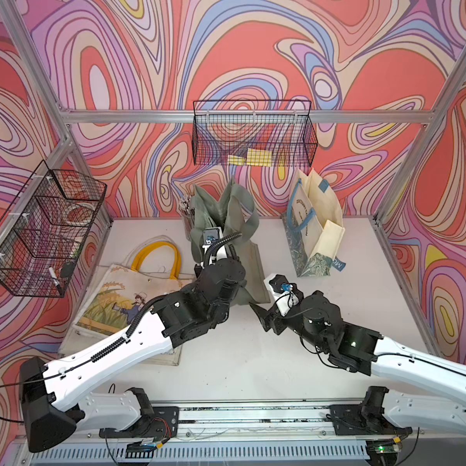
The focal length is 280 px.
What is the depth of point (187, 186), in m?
1.143
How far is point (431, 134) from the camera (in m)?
0.948
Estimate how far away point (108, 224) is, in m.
1.250
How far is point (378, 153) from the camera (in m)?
1.044
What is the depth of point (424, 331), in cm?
93.3
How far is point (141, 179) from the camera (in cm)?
111.9
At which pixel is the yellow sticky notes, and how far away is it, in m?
(253, 157), 0.934 m
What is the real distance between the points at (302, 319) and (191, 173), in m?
0.750
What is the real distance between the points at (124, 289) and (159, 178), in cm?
44.9
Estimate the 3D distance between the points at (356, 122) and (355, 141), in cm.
7.3
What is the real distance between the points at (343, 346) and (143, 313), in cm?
38.2
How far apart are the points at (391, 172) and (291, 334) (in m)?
0.736
